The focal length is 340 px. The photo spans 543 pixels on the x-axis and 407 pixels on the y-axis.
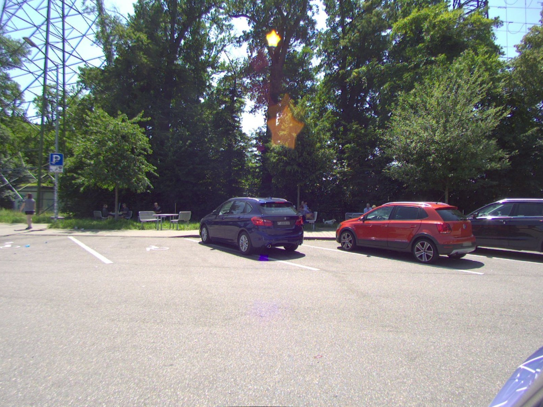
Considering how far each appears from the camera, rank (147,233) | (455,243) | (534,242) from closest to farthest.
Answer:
(455,243) < (534,242) < (147,233)

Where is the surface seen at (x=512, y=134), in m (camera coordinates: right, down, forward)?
(14.37, -3.99, 20.62)

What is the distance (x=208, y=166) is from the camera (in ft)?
86.0

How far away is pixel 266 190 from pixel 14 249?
17602 millimetres

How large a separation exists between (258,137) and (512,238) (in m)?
21.7

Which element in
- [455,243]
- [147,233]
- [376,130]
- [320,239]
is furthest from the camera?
[376,130]

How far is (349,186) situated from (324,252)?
15.8 meters

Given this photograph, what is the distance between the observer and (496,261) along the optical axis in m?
8.62

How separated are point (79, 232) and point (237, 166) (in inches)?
596

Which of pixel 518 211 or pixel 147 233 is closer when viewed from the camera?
pixel 518 211

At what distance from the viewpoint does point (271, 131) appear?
2590cm

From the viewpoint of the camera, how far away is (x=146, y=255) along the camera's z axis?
8.77 metres

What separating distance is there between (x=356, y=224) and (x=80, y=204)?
28275 millimetres

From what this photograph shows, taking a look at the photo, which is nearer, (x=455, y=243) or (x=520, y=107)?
(x=455, y=243)

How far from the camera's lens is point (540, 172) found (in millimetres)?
24068

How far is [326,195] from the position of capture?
2543cm

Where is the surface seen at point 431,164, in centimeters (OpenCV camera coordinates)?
(860, -204, 1849)

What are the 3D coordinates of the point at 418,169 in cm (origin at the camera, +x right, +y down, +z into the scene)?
(769, -170, 1788)

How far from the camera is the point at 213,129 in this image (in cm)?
2693

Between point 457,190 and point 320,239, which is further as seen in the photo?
point 457,190

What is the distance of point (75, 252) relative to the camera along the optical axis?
30.0 ft

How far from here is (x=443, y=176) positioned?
1842 centimetres

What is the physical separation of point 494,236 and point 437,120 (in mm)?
8753
